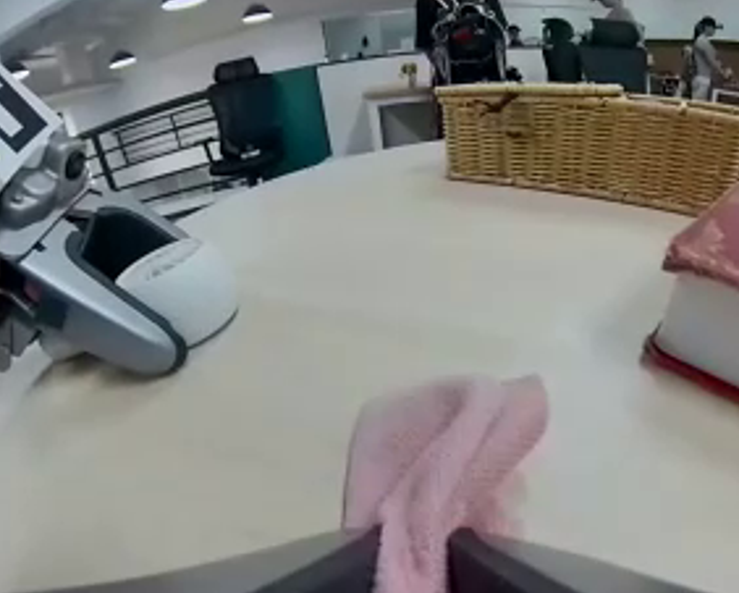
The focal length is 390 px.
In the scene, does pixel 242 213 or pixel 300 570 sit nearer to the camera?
pixel 300 570

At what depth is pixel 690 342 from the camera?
135mm

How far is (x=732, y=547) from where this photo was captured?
0.077 metres

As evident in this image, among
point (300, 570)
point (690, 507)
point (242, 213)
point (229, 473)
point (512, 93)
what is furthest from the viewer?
point (242, 213)

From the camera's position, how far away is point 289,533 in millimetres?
119

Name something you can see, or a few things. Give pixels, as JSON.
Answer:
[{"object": "cloth", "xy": [444, 457]}]

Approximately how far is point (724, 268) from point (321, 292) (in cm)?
22.0

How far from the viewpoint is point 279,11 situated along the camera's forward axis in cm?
374.4

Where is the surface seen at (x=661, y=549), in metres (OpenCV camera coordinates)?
(0.087, 0.076, 0.085)

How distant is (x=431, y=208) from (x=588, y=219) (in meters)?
0.143

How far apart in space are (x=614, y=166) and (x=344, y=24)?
4376 millimetres

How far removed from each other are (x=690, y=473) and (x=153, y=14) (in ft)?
17.330

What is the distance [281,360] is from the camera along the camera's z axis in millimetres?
203

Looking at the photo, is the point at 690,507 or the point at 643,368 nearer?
the point at 690,507

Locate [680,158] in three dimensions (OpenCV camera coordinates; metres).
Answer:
(0.258, -0.125, 0.269)

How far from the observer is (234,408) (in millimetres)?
177

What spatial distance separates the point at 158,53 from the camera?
382.9cm

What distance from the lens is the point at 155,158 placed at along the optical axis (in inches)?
139.06
